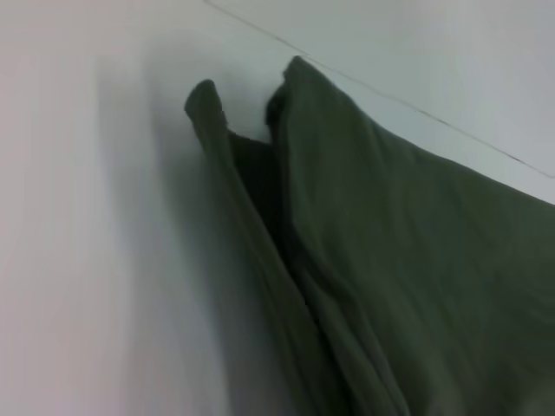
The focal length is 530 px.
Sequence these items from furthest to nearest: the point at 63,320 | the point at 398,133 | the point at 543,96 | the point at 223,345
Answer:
the point at 543,96 > the point at 398,133 > the point at 223,345 > the point at 63,320

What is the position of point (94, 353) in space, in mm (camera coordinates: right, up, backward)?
(-61, -49, -184)

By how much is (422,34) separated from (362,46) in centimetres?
11.1

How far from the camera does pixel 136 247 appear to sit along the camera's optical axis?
0.694ft

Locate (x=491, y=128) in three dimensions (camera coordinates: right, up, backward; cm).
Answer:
(19.9, 7.5, -48.4)

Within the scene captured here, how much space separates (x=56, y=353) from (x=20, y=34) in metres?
0.13

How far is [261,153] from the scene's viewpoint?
261 millimetres

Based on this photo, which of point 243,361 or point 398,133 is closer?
point 243,361

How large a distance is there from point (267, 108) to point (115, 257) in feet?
0.44

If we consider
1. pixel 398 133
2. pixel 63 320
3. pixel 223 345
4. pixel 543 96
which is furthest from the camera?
pixel 543 96

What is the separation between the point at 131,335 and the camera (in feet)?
0.64

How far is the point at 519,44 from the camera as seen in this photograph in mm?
654

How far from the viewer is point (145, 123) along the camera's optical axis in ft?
0.79

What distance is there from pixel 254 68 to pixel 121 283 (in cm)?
16.1

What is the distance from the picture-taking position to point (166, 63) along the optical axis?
0.27m

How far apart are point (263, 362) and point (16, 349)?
0.10 meters

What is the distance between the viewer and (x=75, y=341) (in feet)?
0.60

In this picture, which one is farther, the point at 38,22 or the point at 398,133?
the point at 398,133

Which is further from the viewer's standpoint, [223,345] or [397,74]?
[397,74]

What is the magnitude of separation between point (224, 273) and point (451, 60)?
36.6cm

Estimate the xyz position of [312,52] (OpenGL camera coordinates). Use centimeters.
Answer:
(2.7, 10.6, -35.3)

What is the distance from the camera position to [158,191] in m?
0.23

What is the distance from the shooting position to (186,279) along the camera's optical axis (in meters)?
0.22
